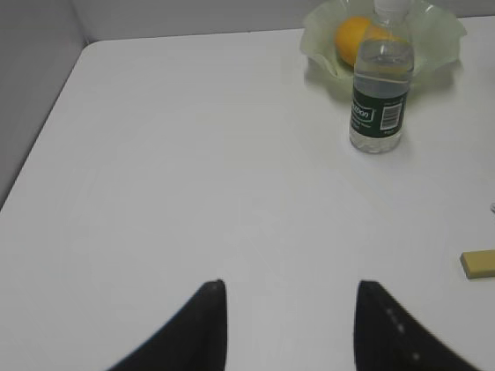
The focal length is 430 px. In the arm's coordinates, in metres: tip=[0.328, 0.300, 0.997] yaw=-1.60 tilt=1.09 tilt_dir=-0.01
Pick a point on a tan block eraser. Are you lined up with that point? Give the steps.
Tan block eraser: pixel (483, 262)
Spot straight below the gripper: below the picture
Error right in the picture: about 0.168 m
Error up in the picture: about 0.159 m
Picture right, in the arm's axes = (cos(yaw), sin(yaw)) = (cos(-1.60), sin(-1.60)) = (-0.029, -1.000)
Picture up, in the arm's axes = (-sin(yaw), cos(yaw)) = (1.000, -0.029)
Move = error right * picture right + error up * picture up = 0.168 * (-0.029, -1.000) + 0.159 * (1.000, -0.029) = (0.154, -0.173) m
Target = tip + move = (0.328, 0.300) + (0.154, -0.173) = (0.482, 0.127) m
Length of the move = sqrt(0.154^2 + (-0.173)^2) = 0.232 m
Lined up (within 0.02 m)? 0.232 >= 0.02, so no
